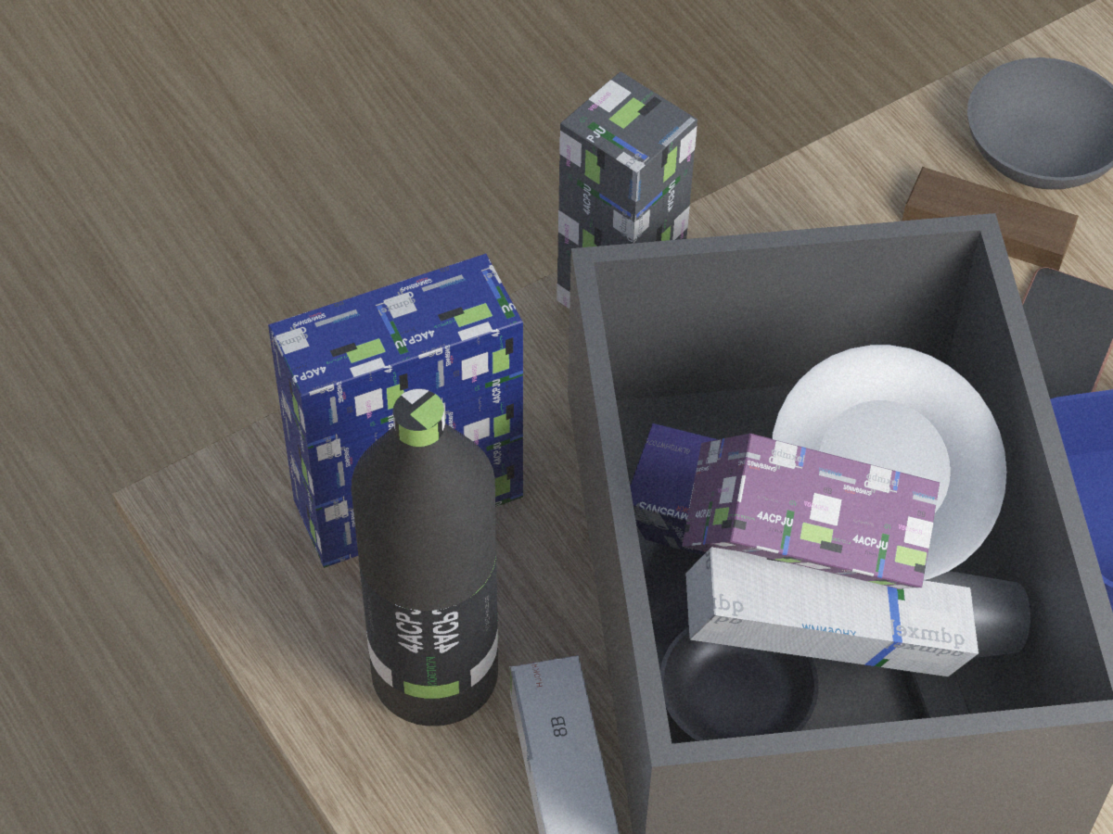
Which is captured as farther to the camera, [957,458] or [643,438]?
[643,438]

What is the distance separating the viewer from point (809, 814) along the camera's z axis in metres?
1.468

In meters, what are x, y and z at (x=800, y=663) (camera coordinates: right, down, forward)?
(0.168, 0.169, 1.601)

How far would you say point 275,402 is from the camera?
9.244 ft

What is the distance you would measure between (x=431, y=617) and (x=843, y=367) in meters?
0.329

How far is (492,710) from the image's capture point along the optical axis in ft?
5.248

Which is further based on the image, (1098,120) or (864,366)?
(1098,120)

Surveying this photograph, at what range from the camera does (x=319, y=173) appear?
3.029m

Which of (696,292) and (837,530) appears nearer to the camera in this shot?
(837,530)

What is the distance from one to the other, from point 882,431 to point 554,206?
147.5 centimetres

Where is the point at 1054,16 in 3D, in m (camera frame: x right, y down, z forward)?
(0.684, -0.551, 3.209)

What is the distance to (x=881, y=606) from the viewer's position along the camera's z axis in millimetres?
1479

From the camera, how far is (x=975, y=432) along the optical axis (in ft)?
5.160

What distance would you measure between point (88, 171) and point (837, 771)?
186.0 centimetres

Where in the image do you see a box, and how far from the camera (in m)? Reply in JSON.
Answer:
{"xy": [812, 510], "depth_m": 1.439}

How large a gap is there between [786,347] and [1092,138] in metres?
0.366

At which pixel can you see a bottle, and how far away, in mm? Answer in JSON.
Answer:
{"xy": [428, 565], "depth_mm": 1421}

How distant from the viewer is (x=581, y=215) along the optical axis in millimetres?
1700

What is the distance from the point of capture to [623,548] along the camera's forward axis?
147.6cm
